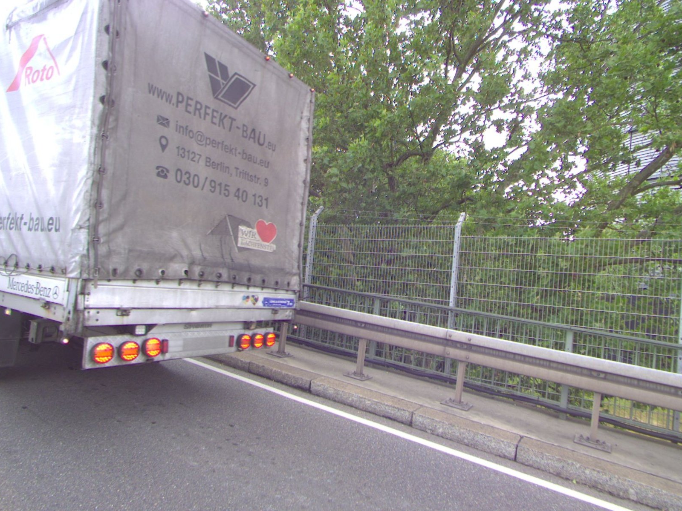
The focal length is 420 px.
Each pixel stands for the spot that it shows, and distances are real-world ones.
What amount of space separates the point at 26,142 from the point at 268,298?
7.26 ft

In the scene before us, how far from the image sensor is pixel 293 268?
14.4 ft

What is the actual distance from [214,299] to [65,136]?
1.50 m

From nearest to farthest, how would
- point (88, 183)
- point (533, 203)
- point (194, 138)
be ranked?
point (88, 183)
point (194, 138)
point (533, 203)

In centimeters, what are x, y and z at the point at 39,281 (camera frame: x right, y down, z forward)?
(-212, 18, 304)

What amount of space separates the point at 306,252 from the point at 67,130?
2329 millimetres

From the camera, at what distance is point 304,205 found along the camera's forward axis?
4.55m

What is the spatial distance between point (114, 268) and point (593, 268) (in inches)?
223

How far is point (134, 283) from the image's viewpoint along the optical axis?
9.79 ft

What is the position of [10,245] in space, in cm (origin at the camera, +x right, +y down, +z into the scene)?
(-253, -7, 334)

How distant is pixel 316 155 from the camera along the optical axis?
466 centimetres

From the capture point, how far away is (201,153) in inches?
140

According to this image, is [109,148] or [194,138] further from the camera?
[194,138]

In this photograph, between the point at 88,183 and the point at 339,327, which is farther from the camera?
the point at 339,327

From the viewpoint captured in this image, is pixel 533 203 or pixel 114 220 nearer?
pixel 114 220

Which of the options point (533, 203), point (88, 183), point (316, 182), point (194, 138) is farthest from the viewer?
point (533, 203)

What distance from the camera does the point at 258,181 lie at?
407 centimetres

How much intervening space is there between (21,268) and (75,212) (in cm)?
83

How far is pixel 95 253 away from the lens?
2.74 meters

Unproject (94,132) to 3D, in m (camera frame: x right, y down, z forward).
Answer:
(-1.59, -0.77, 2.81)

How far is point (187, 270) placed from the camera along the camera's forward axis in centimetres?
333

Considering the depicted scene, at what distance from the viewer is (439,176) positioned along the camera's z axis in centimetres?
725

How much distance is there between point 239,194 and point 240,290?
0.84m
